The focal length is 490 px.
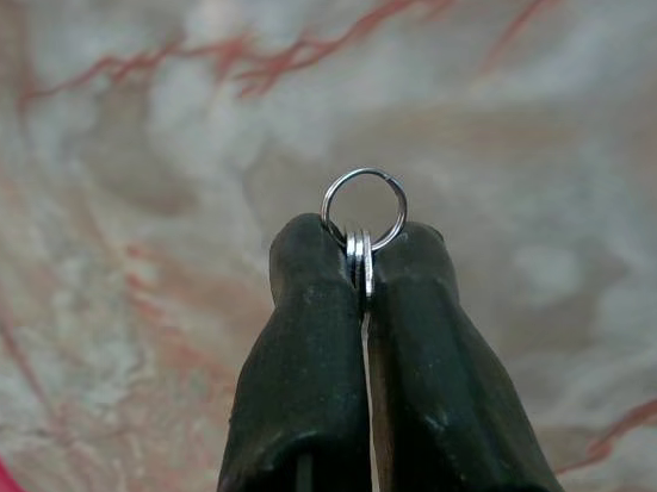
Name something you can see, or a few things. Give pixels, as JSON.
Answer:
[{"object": "small silver key ring", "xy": [366, 211]}]

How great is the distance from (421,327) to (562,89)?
121 mm

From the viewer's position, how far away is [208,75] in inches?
7.58

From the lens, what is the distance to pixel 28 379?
0.411 metres

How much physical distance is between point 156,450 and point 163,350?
0.445 ft

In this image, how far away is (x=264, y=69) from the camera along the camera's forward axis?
0.183m

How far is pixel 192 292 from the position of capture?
0.270 meters

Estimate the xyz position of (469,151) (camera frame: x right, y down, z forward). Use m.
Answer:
(0.051, -0.034, 0.173)

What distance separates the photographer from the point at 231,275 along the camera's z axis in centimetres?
25.2

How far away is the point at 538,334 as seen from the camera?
0.678ft

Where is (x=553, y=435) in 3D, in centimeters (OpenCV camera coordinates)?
(11.0, 9.2, 23.6)

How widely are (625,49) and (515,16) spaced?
0.033 metres

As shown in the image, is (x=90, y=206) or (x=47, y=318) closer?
(x=90, y=206)

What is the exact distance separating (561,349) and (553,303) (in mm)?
25

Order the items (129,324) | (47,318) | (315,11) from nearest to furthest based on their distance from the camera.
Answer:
(315,11) < (129,324) < (47,318)

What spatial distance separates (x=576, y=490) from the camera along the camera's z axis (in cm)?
25.2

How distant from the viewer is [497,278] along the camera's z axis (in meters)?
0.198

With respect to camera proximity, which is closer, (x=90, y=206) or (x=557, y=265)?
(x=557, y=265)
